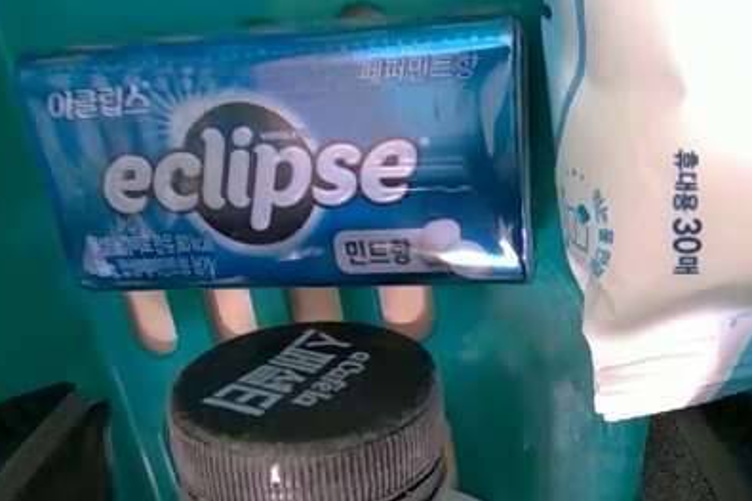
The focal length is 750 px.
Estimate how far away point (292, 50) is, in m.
0.104
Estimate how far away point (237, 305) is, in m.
0.147
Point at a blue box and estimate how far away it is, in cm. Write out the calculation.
Position in the image: (341, 155)
Opposite edges: (43, 167), (527, 148)
Apparent size = √((527 - 43)² + (167 - 148)²) = 484 px
Real size ≈ 7.5 cm
Depth = focal length · real size / apparent size = 750 · 7.5 / 484 = 11.6 cm
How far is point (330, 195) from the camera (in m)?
0.109
